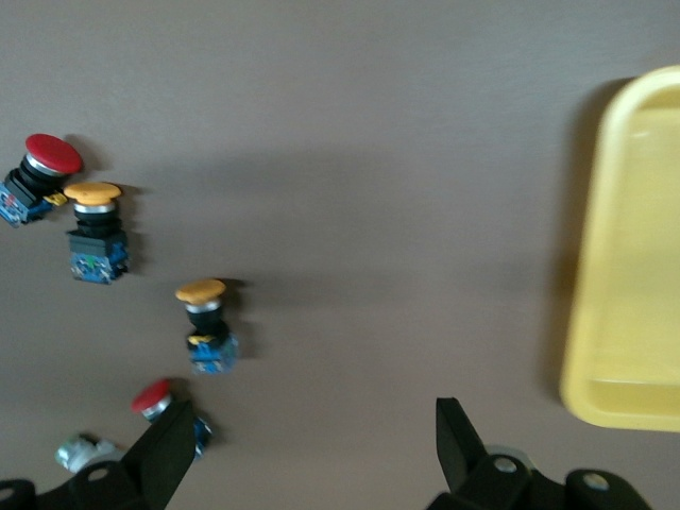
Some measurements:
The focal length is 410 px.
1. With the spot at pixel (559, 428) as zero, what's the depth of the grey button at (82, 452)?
7 centimeters
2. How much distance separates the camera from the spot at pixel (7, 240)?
37 centimeters
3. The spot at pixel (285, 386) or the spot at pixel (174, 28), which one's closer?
the spot at pixel (174, 28)
